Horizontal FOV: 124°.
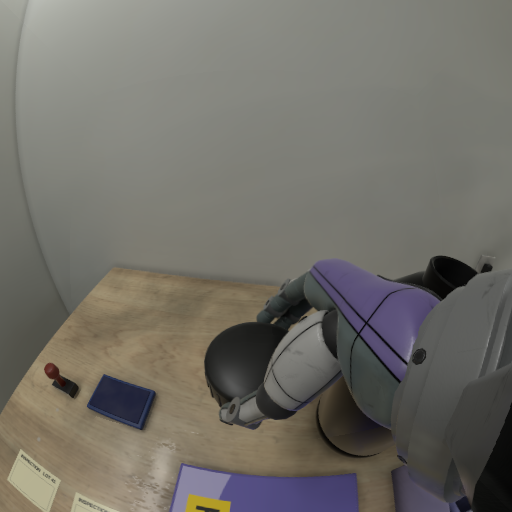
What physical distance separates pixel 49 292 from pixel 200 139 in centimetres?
87.0

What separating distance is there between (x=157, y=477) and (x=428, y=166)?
77.1 cm

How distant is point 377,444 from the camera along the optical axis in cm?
19.4

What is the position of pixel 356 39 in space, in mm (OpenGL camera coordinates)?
(203, 437, -305)

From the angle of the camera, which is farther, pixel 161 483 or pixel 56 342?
pixel 56 342

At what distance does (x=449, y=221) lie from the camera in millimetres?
474

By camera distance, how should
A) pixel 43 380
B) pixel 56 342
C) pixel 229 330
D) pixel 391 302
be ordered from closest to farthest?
pixel 391 302, pixel 229 330, pixel 43 380, pixel 56 342

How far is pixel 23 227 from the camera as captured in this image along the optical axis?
0.55 metres

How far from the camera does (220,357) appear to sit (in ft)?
0.52

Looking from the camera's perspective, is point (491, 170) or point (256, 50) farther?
point (491, 170)

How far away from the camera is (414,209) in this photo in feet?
1.56

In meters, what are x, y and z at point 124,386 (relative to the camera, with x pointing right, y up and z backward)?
(-0.221, -0.220, -0.315)

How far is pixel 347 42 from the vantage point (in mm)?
313

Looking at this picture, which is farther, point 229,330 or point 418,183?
point 418,183

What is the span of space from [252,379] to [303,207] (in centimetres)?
42.3

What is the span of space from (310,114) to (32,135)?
2.680 feet

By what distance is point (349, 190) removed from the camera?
476 mm

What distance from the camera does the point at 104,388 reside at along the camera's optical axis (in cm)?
30.2

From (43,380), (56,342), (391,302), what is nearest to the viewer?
(391,302)

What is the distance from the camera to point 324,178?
47.0cm

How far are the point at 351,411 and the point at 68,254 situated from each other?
895 mm

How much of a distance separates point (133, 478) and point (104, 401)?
13.7 centimetres

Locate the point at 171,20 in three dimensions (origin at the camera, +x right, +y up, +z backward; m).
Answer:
(-0.182, 0.507, -0.306)
